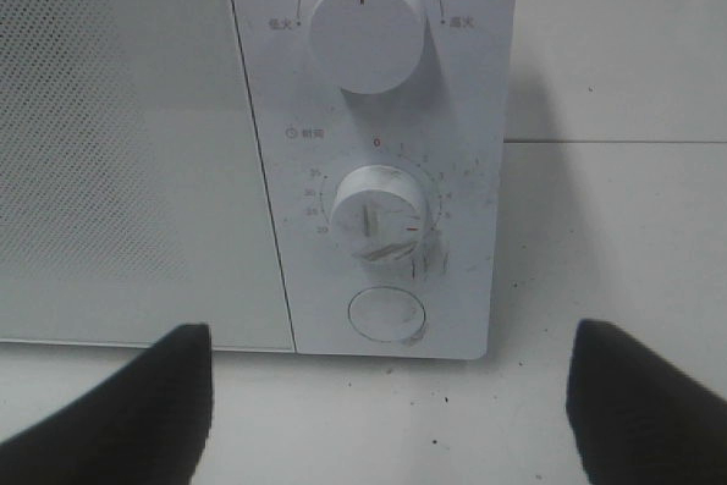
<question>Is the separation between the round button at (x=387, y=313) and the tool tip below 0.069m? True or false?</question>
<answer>False.</answer>
